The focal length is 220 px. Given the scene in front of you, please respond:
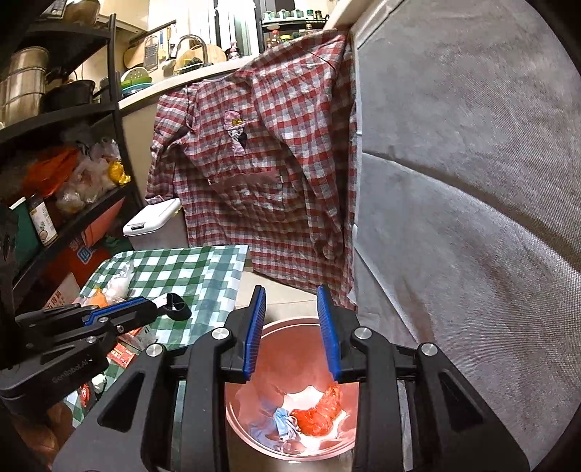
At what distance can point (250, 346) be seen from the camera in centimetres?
7.6

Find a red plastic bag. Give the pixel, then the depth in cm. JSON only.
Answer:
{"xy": [319, 413], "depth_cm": 38.7}

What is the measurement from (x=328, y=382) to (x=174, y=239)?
0.719 metres

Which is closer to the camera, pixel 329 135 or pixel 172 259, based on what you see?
pixel 329 135

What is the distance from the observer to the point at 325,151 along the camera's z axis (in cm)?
41.4

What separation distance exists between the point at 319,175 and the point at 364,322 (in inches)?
12.27

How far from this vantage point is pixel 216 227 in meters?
0.893

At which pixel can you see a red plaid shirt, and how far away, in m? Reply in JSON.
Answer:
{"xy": [269, 163], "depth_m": 0.617}

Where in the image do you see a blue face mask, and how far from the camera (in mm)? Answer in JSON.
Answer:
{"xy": [285, 426], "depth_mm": 356}

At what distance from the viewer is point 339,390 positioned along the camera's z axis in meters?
0.404

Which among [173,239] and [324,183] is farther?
[173,239]

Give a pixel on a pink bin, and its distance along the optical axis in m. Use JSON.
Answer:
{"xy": [275, 329], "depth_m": 0.369}

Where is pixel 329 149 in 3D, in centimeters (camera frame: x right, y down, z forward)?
(7.7, -17.7, 41.5)

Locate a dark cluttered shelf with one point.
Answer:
[55, 163]

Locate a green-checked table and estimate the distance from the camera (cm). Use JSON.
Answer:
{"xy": [196, 276], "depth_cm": 44.5}

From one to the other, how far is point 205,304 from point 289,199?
1.214ft

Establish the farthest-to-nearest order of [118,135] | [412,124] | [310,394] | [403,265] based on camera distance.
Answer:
1. [118,135]
2. [310,394]
3. [403,265]
4. [412,124]

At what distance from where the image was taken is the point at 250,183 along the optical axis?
68.6 centimetres

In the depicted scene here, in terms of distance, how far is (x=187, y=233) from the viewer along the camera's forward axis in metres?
0.866

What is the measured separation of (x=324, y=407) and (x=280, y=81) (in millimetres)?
762

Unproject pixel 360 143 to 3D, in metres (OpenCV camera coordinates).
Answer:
(0.127, -0.172, 0.364)

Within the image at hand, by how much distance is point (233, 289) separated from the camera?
41.5 cm

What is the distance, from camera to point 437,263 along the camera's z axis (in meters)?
0.180
